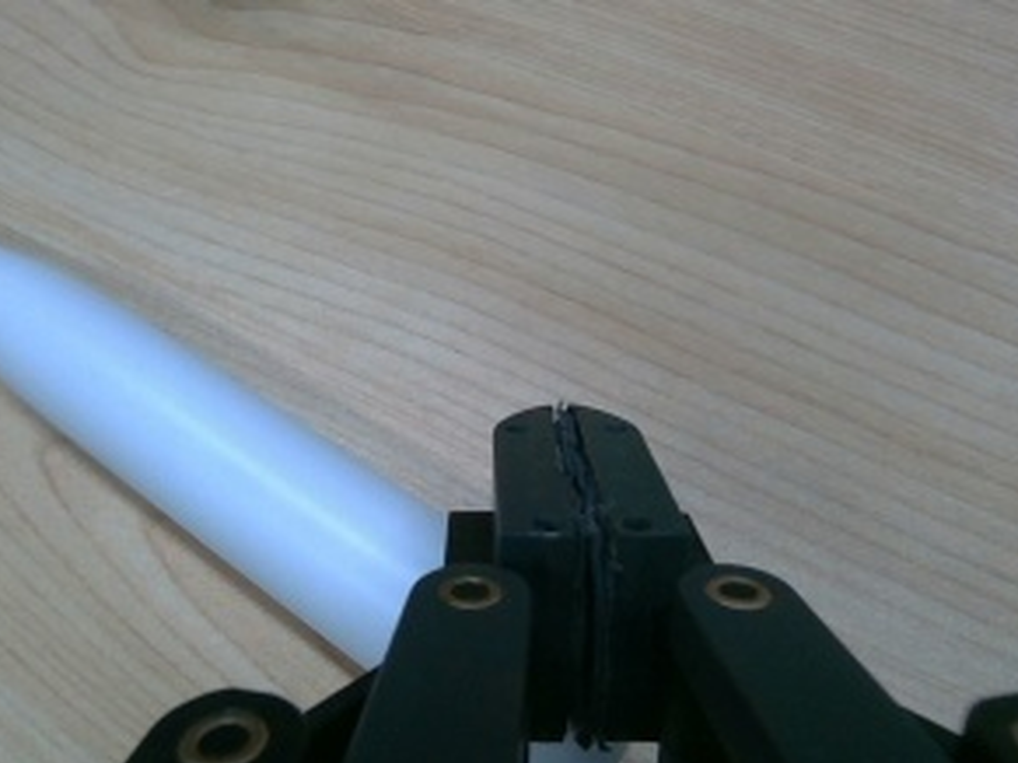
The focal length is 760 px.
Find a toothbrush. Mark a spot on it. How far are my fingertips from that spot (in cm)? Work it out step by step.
Where the fingertips would meet: at (555, 463), depth ≈ 11.2 cm
Toothbrush: at (323, 533), depth ≈ 10.1 cm
Forward = object depth − fingertip depth = 10.1 − 11.2 = -1.1 cm
Right of the fingertips ≈ -3.2 cm
Down from the fingertips ≈ 0.9 cm
Total distance = √(forward² + right² + down²) = √((-1.1)² + (-3.2)² + 0.9²) = 3.5 cm
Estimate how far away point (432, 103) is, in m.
0.18
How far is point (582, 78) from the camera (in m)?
0.18
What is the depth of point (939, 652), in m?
0.12
